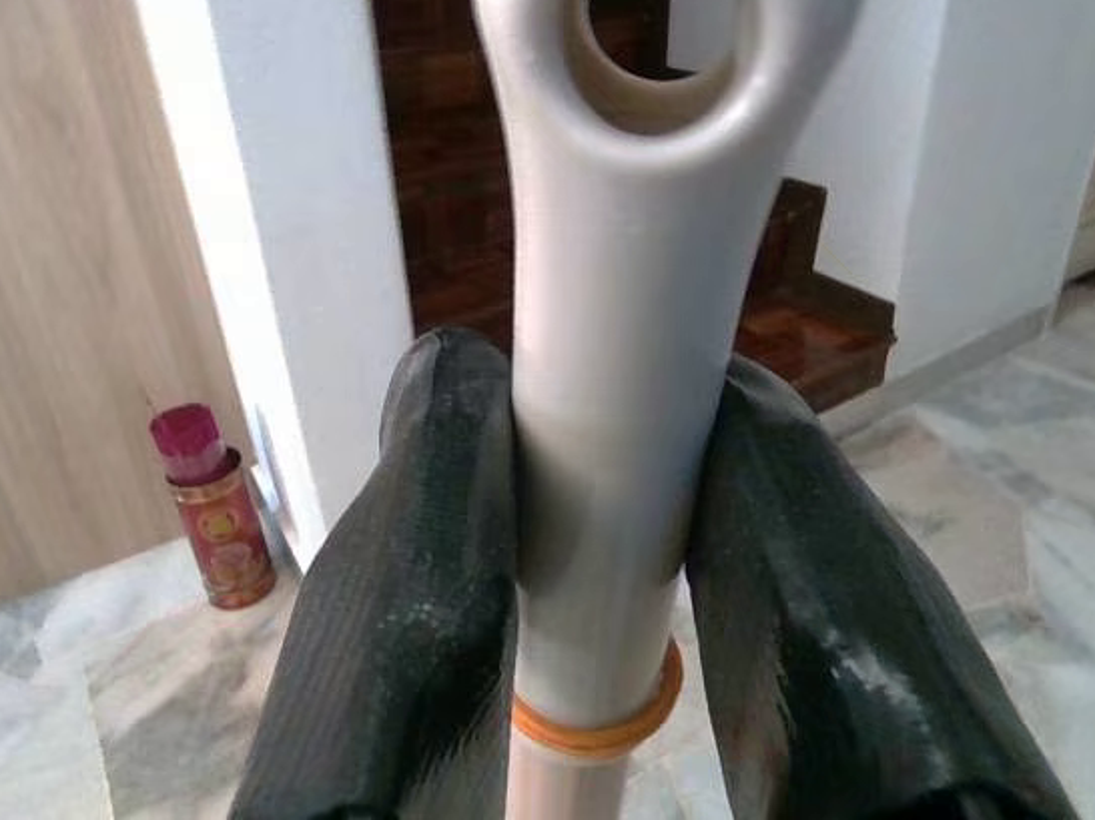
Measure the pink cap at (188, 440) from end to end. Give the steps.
Real size ≈ 9.0 cm
Endpoints: (176, 410), (203, 477)
Apparent size = √((203 − 176)² + (477 − 410)²) = 72 px
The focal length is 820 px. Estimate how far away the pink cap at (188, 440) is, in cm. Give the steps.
Depth = focal length × real size / apparent size = 820 × 9.0 / 72 = 102.5 cm
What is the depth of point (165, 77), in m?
0.935
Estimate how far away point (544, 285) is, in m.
0.069
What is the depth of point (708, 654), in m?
0.076
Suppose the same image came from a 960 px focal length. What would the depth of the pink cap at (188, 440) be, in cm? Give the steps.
Depth = focal length × real size / apparent size = 960 × 9.0 / 72 = 120.0 cm
